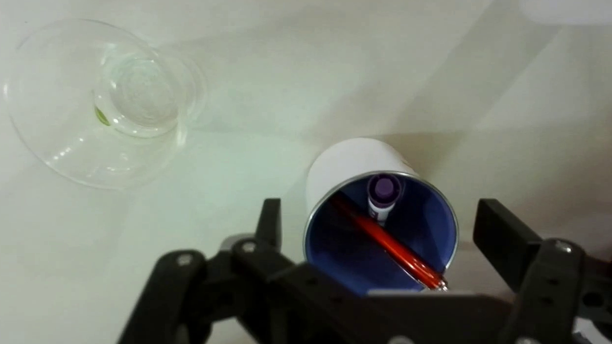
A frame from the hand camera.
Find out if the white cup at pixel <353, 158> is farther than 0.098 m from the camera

yes

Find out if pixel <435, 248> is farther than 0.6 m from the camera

no

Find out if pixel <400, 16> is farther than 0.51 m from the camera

no

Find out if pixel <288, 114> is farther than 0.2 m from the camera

yes

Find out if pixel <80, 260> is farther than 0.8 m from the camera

no

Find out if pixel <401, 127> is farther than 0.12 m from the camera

yes

